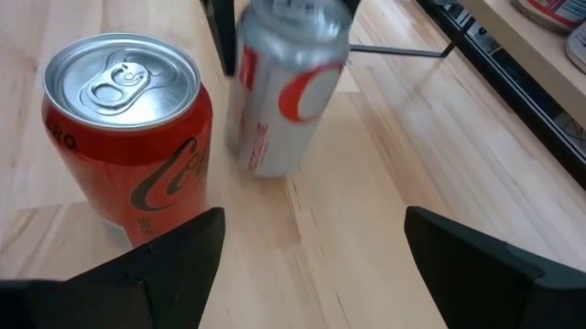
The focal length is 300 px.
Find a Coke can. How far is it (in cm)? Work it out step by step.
Position in the image: (126, 105)
Opposite edges: (66, 164), (207, 93)
Size in pixels = sqrt((207 - 66)^2 + (164 - 93)^2) = 158 px
Actual size: about 6.3 cm
Depth = focal length * actual size / size in pixels = 300 * 6.3 / 158 = 12.0 cm
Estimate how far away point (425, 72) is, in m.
0.427
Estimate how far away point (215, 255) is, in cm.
9.6
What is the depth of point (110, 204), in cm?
13.5
